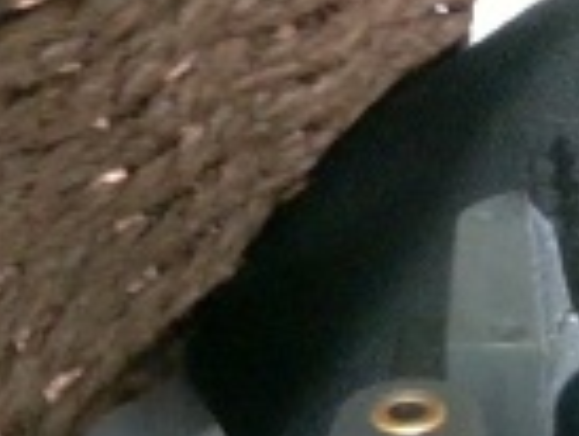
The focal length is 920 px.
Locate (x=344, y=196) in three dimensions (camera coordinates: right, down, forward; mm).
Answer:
(7, -3, 119)

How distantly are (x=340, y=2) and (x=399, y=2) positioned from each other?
1.2 centimetres

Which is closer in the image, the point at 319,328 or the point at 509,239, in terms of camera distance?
the point at 509,239

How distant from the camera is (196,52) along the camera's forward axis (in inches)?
3.92

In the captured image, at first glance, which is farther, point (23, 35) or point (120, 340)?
point (120, 340)

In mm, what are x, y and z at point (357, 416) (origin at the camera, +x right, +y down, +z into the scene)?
(5, 15, 69)

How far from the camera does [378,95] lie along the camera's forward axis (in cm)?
12.0

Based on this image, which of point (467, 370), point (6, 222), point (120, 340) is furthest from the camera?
point (120, 340)

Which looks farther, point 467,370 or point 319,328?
point 319,328

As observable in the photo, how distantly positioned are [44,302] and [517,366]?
0.061 meters

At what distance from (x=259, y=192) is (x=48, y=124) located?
0.140 feet

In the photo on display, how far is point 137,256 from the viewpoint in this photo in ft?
0.389

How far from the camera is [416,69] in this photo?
0.122 metres

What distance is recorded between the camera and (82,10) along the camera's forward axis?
80 millimetres

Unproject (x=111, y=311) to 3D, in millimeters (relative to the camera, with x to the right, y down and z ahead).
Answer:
(-22, 12, 123)

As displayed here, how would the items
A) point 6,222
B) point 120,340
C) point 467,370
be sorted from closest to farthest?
point 467,370, point 6,222, point 120,340

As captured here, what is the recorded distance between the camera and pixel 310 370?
4.58 inches

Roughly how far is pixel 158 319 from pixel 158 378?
0.015 m

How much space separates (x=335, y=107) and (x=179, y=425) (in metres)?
0.057

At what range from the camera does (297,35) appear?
0.109 m

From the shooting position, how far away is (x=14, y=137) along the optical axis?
88mm

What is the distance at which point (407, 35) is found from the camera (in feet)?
0.368
